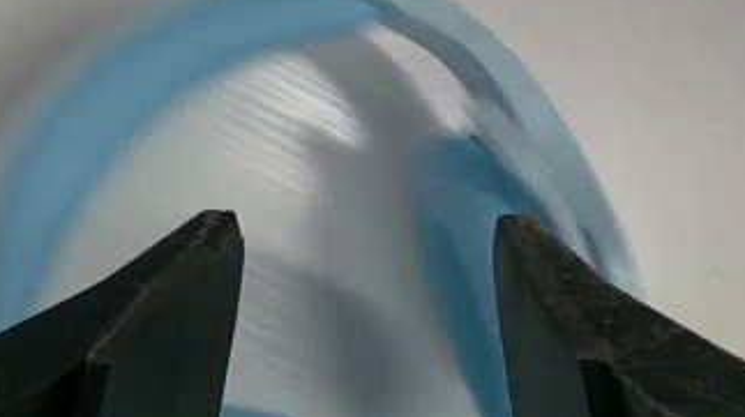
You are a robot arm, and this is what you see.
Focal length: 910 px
required lateral move for the ear cup at (467, 192): Right
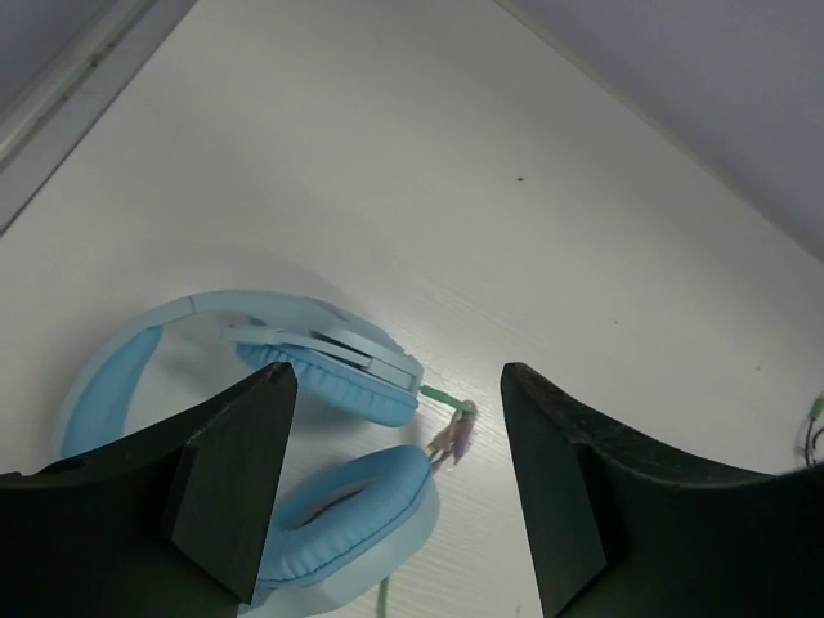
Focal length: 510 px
required lateral move for the ear cup at (341, 386): Left
